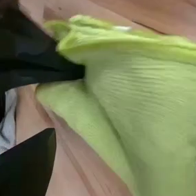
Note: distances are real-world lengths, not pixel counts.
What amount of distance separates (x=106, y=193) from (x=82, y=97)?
0.062m

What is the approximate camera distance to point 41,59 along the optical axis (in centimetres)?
15.0

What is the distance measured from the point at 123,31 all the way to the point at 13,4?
86mm

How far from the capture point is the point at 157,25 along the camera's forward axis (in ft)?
0.334

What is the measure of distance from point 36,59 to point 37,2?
0.076 m

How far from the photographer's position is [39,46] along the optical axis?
15.0 centimetres

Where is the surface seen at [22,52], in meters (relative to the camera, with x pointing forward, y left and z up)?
(0.151, 0.051, 0.030)

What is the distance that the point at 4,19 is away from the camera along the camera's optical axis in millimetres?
152

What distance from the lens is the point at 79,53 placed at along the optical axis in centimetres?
12.6

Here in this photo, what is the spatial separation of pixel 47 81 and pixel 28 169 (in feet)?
0.276

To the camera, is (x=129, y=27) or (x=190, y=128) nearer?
(x=190, y=128)

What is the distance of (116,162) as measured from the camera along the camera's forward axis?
121 millimetres

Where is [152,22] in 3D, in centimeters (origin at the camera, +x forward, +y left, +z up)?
(10.4, -2.5, 3.5)

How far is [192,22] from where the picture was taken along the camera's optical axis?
0.089 m

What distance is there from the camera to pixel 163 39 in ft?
0.299

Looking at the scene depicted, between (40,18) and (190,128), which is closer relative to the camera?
(190,128)

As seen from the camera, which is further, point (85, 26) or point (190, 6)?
point (85, 26)
